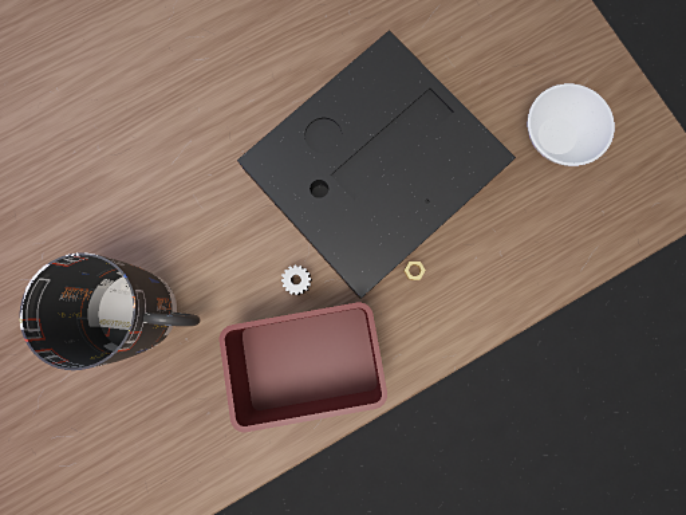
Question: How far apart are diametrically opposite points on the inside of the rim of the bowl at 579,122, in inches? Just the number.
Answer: 3.3

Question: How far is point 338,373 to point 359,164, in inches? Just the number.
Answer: 8.6

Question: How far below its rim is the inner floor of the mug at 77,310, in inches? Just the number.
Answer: 4.1

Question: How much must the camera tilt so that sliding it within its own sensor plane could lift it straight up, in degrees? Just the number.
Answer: 83

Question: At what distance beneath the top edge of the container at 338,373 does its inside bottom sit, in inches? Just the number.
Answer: 2.6

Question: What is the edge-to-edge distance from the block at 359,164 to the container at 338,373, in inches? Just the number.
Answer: 0.2

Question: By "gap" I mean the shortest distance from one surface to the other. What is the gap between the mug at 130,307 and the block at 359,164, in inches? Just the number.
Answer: 5.1

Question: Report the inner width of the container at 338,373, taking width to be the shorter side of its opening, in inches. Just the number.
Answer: 3.4

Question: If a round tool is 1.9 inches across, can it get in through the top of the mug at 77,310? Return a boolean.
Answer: True

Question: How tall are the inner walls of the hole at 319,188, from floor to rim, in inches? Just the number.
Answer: 0.8

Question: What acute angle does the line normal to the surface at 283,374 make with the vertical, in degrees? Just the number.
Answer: 0

